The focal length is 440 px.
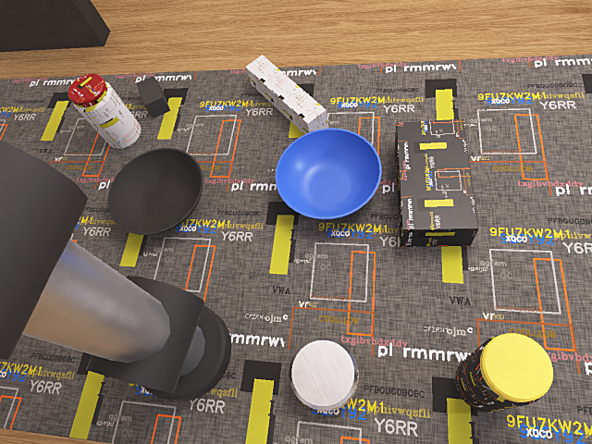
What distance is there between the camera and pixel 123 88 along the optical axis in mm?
861

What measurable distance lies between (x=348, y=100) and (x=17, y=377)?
0.671m

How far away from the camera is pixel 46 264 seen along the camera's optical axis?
26.0 cm

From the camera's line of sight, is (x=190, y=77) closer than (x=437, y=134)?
No

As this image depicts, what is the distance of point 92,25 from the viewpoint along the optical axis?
1882 millimetres

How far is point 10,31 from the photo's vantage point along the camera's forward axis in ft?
6.398

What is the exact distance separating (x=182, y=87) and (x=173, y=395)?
55.9cm

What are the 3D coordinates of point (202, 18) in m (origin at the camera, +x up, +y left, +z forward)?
(0.906, 0.419, 1.947)

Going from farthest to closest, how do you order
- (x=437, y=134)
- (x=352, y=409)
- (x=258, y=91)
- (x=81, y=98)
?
1. (x=258, y=91)
2. (x=81, y=98)
3. (x=437, y=134)
4. (x=352, y=409)

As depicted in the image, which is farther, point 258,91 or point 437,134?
point 258,91

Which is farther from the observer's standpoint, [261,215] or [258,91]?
[258,91]

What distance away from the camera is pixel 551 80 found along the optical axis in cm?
70.7

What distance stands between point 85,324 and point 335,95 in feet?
1.885

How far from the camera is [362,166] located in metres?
0.674

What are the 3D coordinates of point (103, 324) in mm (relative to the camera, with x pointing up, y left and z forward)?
(-82, 154, 349)

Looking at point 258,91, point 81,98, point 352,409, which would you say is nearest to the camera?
point 352,409

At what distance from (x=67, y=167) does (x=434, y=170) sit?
635 millimetres

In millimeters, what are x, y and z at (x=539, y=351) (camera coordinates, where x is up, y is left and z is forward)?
(-120, -225, 402)

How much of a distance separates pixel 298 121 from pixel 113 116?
30.7cm

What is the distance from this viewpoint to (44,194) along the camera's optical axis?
250 millimetres

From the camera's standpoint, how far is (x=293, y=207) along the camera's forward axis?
24.63 inches

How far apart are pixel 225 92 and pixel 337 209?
0.331m

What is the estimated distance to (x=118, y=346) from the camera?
392mm
